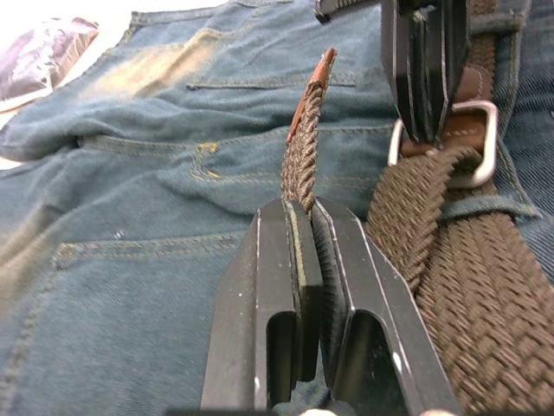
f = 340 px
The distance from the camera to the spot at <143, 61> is 40.6 cm.
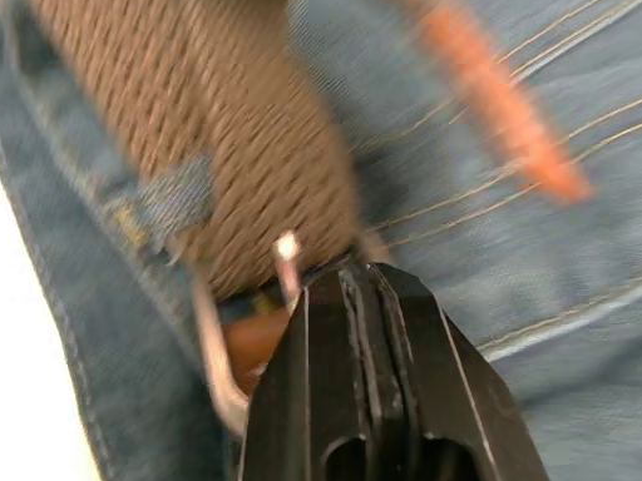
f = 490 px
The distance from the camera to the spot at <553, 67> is 14.1 cm.
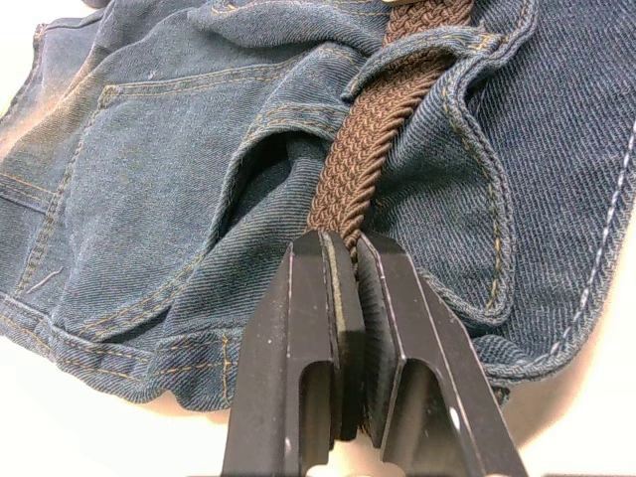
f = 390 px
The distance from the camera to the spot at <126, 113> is 21.2 cm.
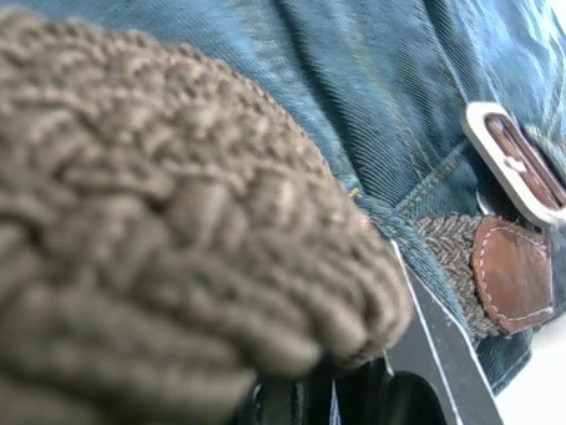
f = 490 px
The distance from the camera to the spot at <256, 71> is 13.8 cm.
